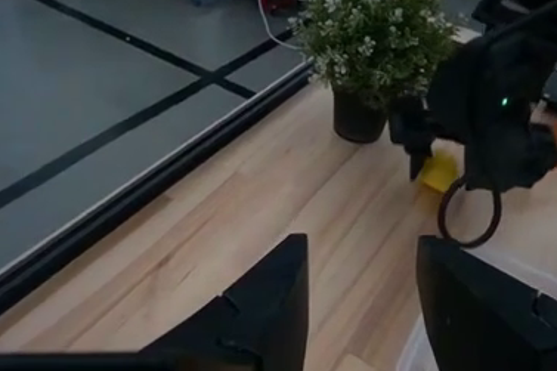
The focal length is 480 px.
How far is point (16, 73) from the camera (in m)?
2.20
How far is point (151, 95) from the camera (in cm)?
217.5
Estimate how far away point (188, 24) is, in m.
2.74
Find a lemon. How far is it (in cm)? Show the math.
Pixel: (438, 172)
Opposite edges: (430, 189), (451, 152)
Apparent size = sqrt((451 - 430)**2 + (189 - 152)**2) = 43 px
True size ~ 5.2 cm
Distance from the camera = focal length * true size / apparent size = 480 * 5.2 / 43 = 58.0 cm
